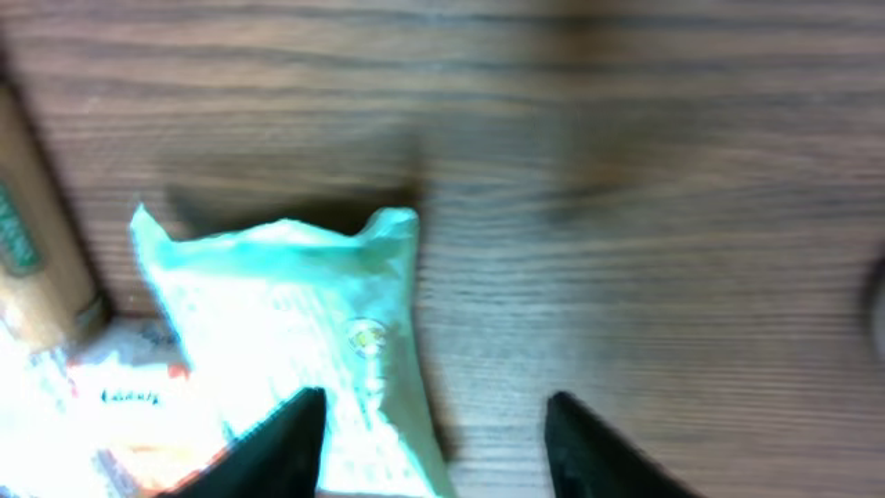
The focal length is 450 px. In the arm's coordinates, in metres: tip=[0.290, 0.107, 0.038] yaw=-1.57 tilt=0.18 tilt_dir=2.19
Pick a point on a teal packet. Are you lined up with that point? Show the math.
Teal packet: at (284, 295)
Going straight down, the gripper lands at: (461, 286)
Offset right in the image ~ -0.041 m
Offset up in the image ~ 0.012 m
Image right, in the arm's axes = (cos(yaw), sin(yaw)) = (cos(-1.57), sin(-1.57)) = (0.001, -1.000)
Image up, in the arm's axes = (-sin(yaw), cos(yaw)) = (1.000, 0.001)
Move = offset right * image right + offset up * image up = -0.041 * (0.001, -1.000) + 0.012 * (1.000, 0.001) = (0.012, 0.041) m
Target = tip + move = (0.290, 0.107) + (0.012, 0.041) = (0.302, 0.148) m
Length of the move = sqrt(0.012**2 + 0.041**2) = 0.043 m
Lined up (within 0.02 m)? 0.043 >= 0.02, so no
